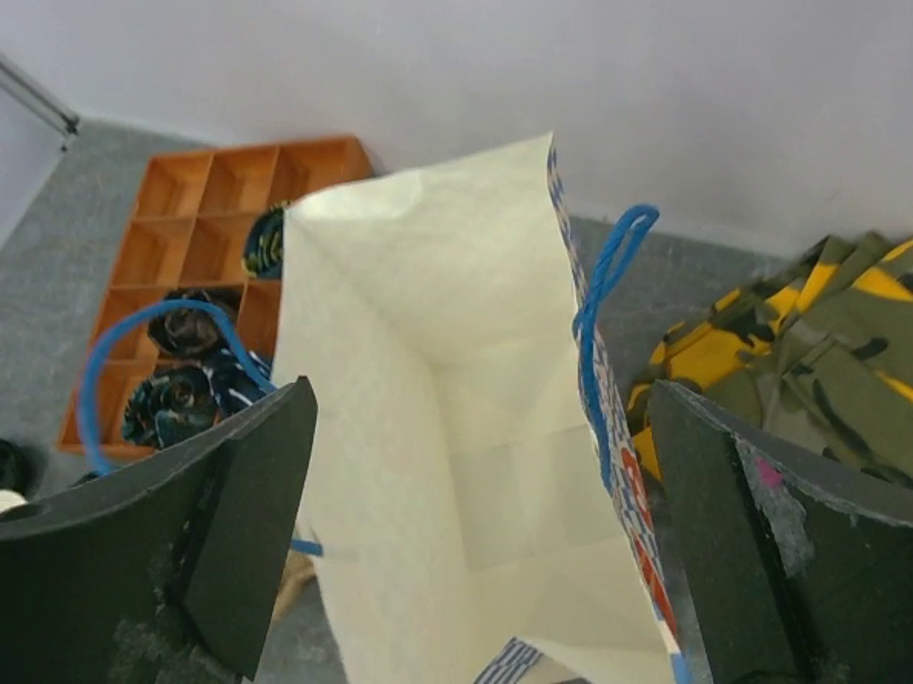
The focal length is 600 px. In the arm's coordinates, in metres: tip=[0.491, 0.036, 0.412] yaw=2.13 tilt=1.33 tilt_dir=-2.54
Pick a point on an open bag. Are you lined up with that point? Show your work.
Open bag: at (446, 454)
Spot straight below the gripper: (570, 547)
Error right in the picture ~ -0.100 m
Error up in the picture ~ 0.076 m
Picture right, in the arm's axes = (cos(yaw), sin(yaw)) = (cos(2.13), sin(2.13)) = (-0.531, 0.848)
Picture up, in the arm's axes = (-sin(yaw), cos(yaw)) = (-0.848, -0.531)
Move = error right * picture right + error up * picture up = -0.100 * (-0.531, 0.848) + 0.076 * (-0.848, -0.531) = (-0.011, -0.125) m
Target = tip + move = (0.491, 0.036) + (-0.011, -0.125) = (0.480, -0.089) m
Length of the move = sqrt((-0.011)**2 + (-0.125)**2) = 0.125 m
Lined up (within 0.02 m)? 0.125 >= 0.02, so no
